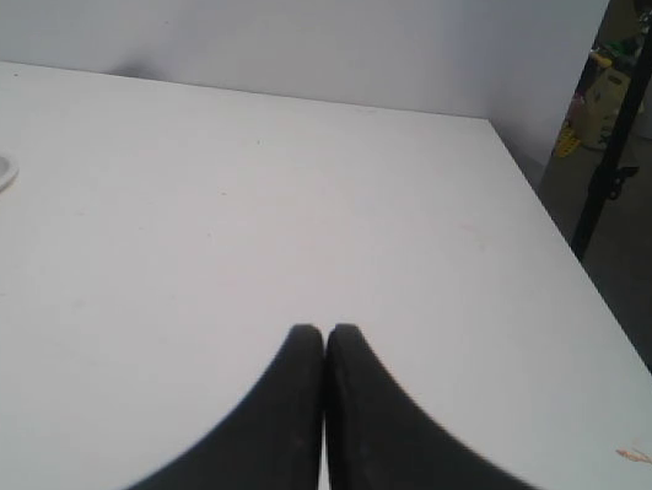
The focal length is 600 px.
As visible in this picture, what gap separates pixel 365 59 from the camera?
28.07 inches

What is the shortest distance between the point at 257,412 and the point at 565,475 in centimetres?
29.5

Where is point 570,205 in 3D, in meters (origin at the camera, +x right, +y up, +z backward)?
(0.932, 0.151, -2.338)

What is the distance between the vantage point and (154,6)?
2.207 ft

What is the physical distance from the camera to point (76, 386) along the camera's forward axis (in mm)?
331

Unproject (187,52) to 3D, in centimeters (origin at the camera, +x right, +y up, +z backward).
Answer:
(-16.3, 22.6, -70.5)

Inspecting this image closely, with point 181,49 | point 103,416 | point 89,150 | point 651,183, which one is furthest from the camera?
point 651,183

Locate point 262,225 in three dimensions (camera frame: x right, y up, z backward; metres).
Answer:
(-0.052, 0.016, -0.488)

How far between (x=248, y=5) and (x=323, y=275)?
0.381 metres

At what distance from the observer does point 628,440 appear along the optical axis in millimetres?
352

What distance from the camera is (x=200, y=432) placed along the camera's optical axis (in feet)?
1.037

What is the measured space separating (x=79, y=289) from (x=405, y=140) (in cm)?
40.3

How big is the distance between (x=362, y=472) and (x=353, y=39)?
0.685 metres

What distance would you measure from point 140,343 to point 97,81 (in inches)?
17.29

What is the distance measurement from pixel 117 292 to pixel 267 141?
275mm

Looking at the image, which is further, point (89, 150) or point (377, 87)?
point (377, 87)

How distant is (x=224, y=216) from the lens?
491 millimetres

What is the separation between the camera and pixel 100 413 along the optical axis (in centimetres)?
31.8

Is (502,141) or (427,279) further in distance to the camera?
(502,141)

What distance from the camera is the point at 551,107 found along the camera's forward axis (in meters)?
0.749

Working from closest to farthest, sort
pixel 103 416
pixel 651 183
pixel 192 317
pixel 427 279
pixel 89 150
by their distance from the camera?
pixel 103 416, pixel 192 317, pixel 427 279, pixel 89 150, pixel 651 183

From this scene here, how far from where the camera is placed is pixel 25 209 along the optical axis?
46.1 centimetres

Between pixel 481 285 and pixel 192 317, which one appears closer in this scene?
pixel 192 317
